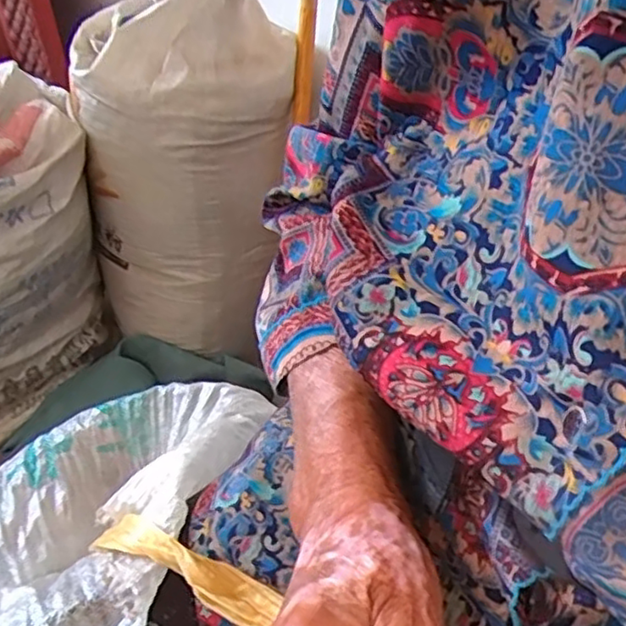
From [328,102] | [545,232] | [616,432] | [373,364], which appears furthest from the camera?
[328,102]

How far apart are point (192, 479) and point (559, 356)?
0.254m

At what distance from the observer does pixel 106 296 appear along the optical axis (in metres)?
1.040

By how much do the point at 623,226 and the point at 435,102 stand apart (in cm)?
12.0

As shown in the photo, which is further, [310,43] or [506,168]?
[310,43]

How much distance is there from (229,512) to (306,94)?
57.6cm

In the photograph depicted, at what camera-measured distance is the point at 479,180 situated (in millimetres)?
256

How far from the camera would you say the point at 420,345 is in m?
0.240

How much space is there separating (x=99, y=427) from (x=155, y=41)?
0.420 meters

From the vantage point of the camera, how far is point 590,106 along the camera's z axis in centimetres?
19.9

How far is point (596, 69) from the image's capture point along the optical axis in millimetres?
196

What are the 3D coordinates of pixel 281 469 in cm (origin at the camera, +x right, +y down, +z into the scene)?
(-1.8, 9.0, 37.0)

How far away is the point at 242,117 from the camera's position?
0.751m

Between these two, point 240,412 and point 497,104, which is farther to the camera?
point 240,412

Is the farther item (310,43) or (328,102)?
(310,43)

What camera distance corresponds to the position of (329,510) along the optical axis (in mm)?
252

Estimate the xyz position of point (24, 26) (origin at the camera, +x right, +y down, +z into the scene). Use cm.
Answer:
(-45.0, -44.8, 99.0)

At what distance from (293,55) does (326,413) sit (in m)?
0.590

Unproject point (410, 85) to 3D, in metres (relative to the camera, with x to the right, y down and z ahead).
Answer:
(0.044, -0.102, 0.284)

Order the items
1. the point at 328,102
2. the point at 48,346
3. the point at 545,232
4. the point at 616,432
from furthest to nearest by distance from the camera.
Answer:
the point at 48,346 → the point at 328,102 → the point at 545,232 → the point at 616,432

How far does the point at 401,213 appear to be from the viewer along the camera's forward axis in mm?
275

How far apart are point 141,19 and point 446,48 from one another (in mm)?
529

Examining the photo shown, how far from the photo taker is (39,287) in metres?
0.825
